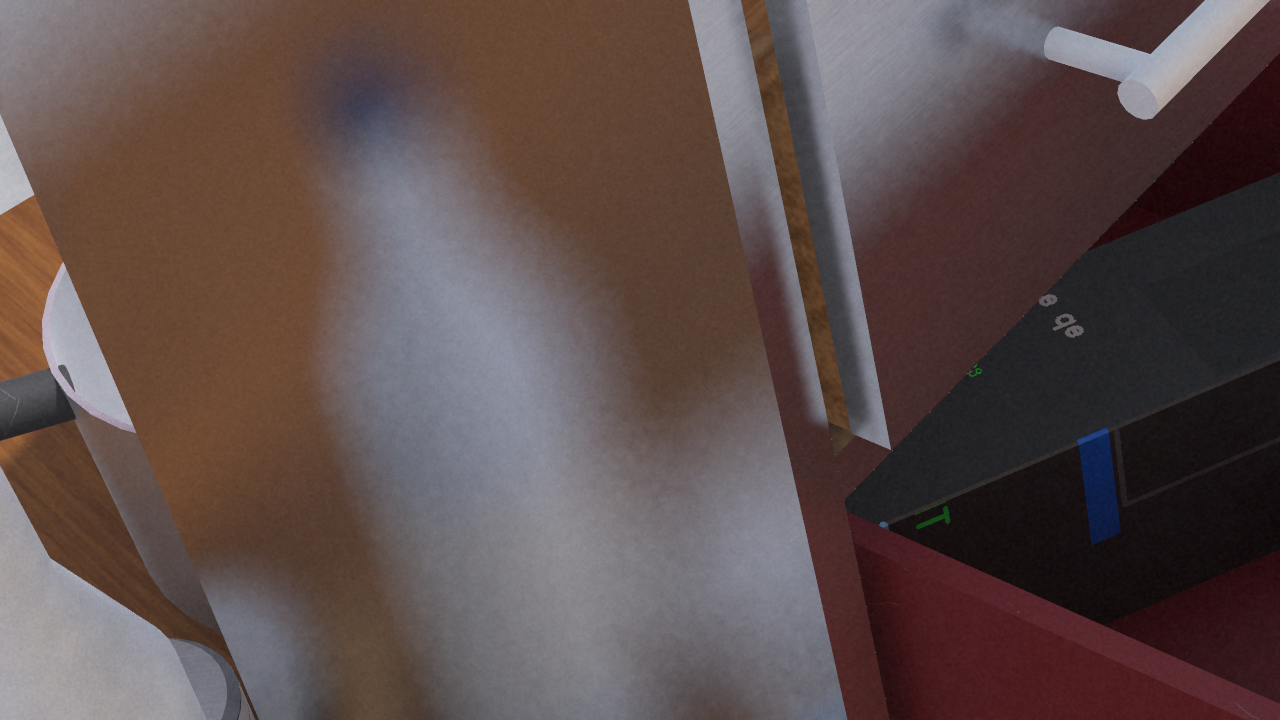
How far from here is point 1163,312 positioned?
2.630 feet

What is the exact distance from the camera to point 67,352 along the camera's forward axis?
3.717ft

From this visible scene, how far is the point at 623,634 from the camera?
775mm

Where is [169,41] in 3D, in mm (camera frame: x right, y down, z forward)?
(-123, -83, 737)

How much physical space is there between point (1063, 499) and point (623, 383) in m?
0.15

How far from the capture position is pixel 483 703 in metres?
0.87

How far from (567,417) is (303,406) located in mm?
130

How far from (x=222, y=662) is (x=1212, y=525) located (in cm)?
42.3

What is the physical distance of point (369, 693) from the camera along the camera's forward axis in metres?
0.93

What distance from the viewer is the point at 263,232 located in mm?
770

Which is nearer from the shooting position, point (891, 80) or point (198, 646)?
point (891, 80)

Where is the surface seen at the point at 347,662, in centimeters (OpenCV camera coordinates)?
(-9.6, 9.9, 92.4)

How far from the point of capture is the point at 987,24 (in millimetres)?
642

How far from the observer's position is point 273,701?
99.3 cm

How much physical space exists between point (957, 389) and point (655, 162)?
201 mm

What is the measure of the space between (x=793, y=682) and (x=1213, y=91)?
189 millimetres

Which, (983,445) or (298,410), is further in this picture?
(298,410)

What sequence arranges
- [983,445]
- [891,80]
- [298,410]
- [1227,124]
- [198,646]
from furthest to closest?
[198,646]
[1227,124]
[298,410]
[983,445]
[891,80]

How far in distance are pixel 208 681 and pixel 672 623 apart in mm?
360

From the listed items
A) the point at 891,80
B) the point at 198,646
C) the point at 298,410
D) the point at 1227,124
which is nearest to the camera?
the point at 891,80

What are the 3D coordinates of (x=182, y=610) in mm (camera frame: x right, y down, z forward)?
(-186, 102, 1145)

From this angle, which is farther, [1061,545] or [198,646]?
[198,646]

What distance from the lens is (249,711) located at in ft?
3.52
